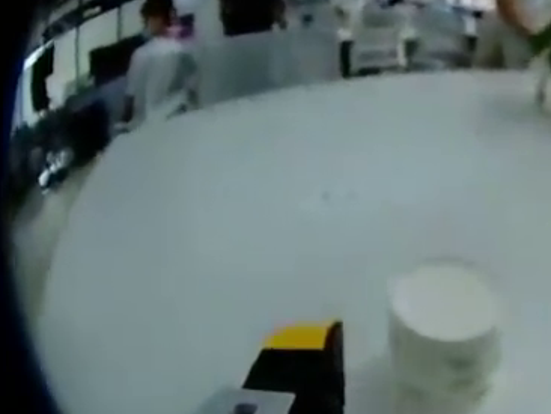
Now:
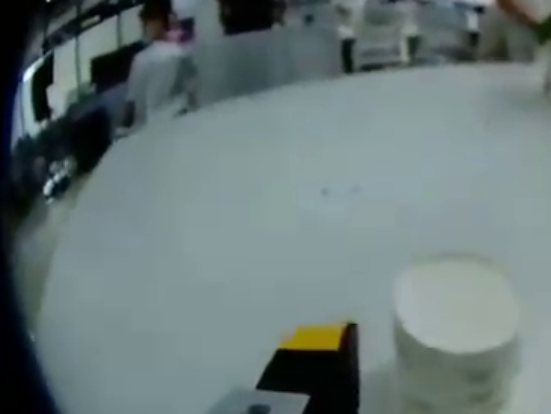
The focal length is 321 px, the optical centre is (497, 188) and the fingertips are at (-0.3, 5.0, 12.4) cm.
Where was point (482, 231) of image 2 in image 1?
[473, 237]
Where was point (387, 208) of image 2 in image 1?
[382, 213]
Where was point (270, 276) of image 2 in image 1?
[267, 275]
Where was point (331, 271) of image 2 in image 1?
[327, 272]
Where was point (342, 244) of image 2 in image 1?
[337, 246]
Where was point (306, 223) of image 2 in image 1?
[303, 225]
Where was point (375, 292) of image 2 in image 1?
[369, 293]
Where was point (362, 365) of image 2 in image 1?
[347, 364]
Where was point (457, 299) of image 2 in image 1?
[445, 298]
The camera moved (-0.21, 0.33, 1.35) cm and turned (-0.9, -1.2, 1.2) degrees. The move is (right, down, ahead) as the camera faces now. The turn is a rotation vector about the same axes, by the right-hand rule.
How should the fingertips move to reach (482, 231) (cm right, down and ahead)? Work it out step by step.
Match in image 1: (473, 237)
Lens distortion: small
With the camera's turn undone = (473, 237) rotated by (0.9, 1.2, -1.2) degrees = (481, 232)
Parallax in x = 481 - 482 = -1 px, too small to triangulate
Depth ≈ 28.0 cm
Right of the camera = (x - centre x) * depth / focal length = (482 - 497) * 28.0 / 321 = -1.3 cm
Down from the camera = (y - centre y) * depth / focal length = (231 - 188) * 28.0 / 321 = 3.8 cm
From the fingertips = (right, down, depth) - fingertips = (-1.3, 3.8, 28.0) - (-0.3, 5.0, 12.4) = (-1.0, -1.2, 15.6) cm
Between the fingers? no
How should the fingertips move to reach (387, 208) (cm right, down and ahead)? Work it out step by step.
Match in image 1: (382, 213)
Lens distortion: small
With the camera's turn undone = (382, 213) rotated by (0.9, 1.2, -1.2) degrees = (390, 210)
Parallax in x = 390 - 387 = 3 px, too small to triangulate
Depth ≈ 28.9 cm
Right of the camera ≈ -10.3 cm
Down from the camera ≈ 1.9 cm
From the fingertips = (right, down, depth) - fingertips = (-10.3, 1.9, 28.9) - (-0.3, 5.0, 12.4) = (-10.0, -3.1, 16.5) cm
Between the fingers? no
